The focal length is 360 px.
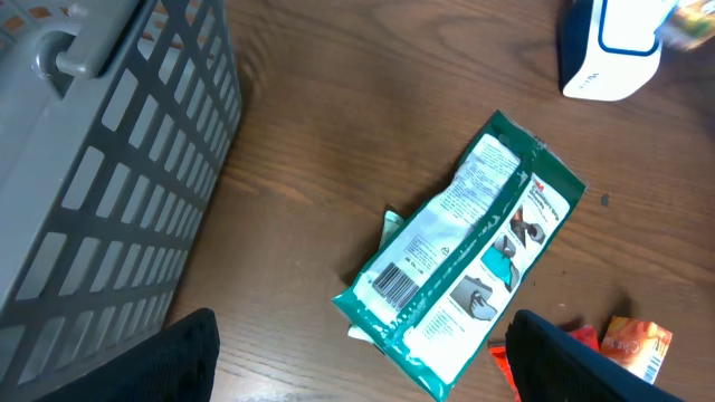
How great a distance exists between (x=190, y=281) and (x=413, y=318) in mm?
225

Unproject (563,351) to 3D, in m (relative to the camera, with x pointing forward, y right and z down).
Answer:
(0.070, 0.040, 0.029)

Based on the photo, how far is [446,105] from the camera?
433 millimetres

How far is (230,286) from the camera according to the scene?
36.9 cm

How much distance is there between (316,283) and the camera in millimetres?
378

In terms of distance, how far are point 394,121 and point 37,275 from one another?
0.350 meters

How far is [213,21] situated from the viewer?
0.758 feet

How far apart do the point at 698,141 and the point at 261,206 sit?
55.0 centimetres

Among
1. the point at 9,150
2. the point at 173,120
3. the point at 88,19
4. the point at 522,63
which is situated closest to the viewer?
the point at 88,19

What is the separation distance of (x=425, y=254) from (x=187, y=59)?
25.7 centimetres

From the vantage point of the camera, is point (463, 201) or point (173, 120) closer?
point (173, 120)

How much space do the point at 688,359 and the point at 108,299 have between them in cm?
56.0

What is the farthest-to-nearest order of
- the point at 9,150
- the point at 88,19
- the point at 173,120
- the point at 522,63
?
the point at 522,63
the point at 9,150
the point at 173,120
the point at 88,19

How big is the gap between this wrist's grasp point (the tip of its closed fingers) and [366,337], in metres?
0.293

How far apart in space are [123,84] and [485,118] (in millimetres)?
378

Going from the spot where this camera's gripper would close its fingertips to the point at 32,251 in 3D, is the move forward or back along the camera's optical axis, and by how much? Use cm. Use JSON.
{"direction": "forward", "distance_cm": 2.8}

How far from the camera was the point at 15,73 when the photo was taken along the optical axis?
354 millimetres

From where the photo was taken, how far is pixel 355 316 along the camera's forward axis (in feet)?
1.108

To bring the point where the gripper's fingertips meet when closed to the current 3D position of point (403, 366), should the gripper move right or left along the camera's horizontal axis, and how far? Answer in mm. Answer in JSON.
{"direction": "right", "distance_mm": 41}

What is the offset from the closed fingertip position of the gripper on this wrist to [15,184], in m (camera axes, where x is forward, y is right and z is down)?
(0.030, -0.120, -0.040)

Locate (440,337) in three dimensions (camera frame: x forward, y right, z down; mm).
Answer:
(342, 76, 129)

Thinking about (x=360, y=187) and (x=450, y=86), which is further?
(x=450, y=86)

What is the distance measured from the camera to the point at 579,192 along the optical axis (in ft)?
1.363

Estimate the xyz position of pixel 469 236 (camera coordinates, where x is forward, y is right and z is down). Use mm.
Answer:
(362, 109, 35)

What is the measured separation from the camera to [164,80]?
0.192 meters

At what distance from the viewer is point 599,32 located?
392mm
